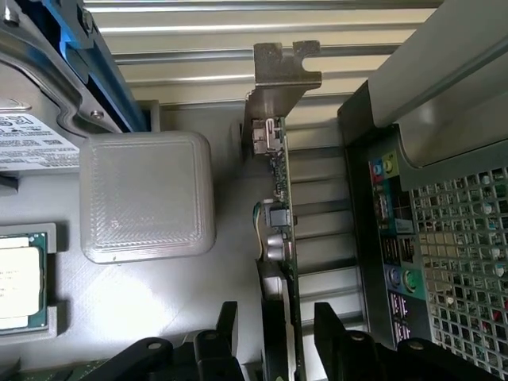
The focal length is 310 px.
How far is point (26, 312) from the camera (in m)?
0.17
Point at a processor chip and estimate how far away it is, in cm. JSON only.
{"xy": [20, 278], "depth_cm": 17.0}
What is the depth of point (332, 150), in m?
0.23
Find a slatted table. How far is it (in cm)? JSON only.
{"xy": [239, 48], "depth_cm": 23.2}
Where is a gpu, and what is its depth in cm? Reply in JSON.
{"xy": [283, 230], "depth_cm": 13.1}
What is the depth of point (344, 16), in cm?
24.8
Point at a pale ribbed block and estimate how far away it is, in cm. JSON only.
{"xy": [147, 194], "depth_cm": 6.5}
